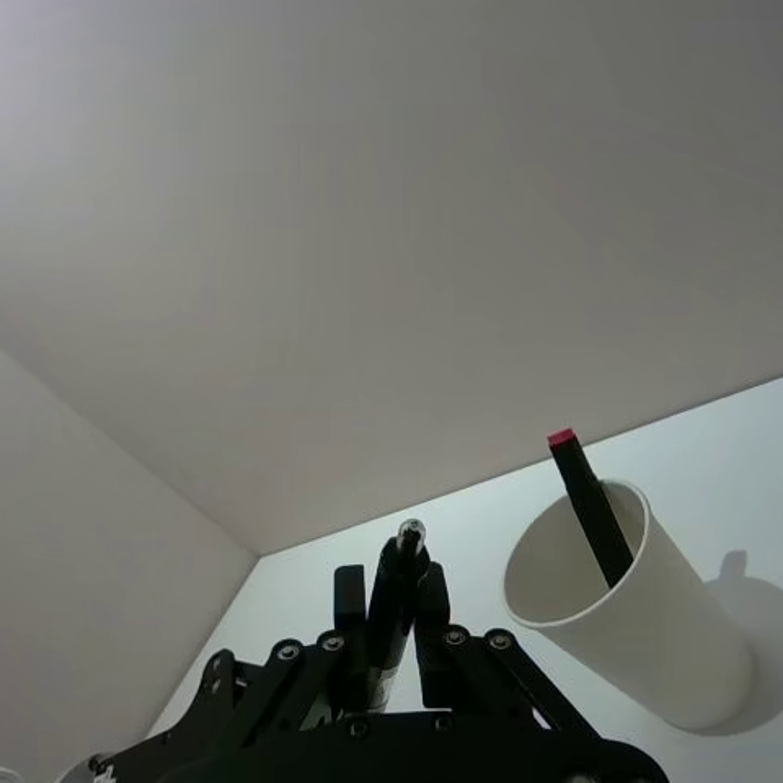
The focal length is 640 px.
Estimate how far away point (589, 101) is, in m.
0.391
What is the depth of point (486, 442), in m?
0.642
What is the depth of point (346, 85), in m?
0.447
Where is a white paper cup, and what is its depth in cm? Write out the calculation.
Pixel: (654, 635)
Opposite edges: (597, 672), (678, 550)
Size in pixels = √((678 - 597)² + (672 - 550)²) = 146 px
Real size ≈ 7.1 cm
Distance from the camera = focal length × real size / size in pixels = 640 × 7.1 / 146 = 31.1 cm
